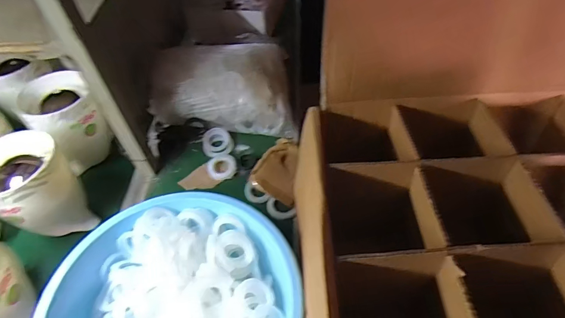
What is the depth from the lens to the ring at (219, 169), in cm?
83.5
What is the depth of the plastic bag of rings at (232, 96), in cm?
89.6
